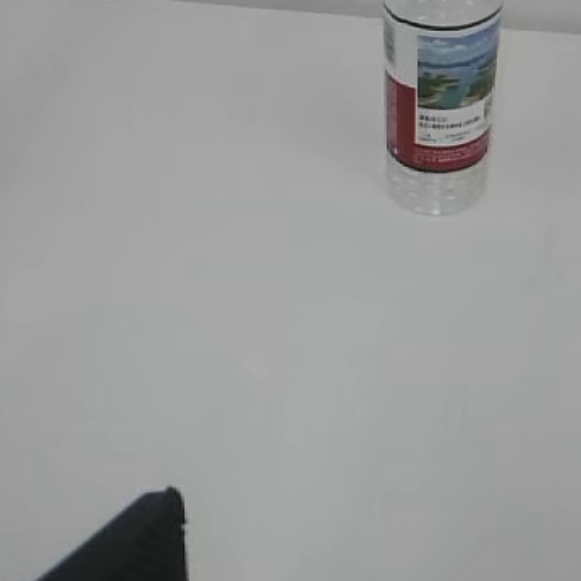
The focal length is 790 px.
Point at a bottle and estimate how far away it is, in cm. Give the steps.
Pixel: (441, 33)
Edge pixels: (385, 103), (491, 103)
Size in the image = 491 - 385 = 106 px
Actual size ~ 5.8 cm
Depth = focal length * actual size / size in the image = 790 * 5.8 / 106 = 43.2 cm
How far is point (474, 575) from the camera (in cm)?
34.7
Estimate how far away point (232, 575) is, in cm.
34.8
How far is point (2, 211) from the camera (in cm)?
49.4
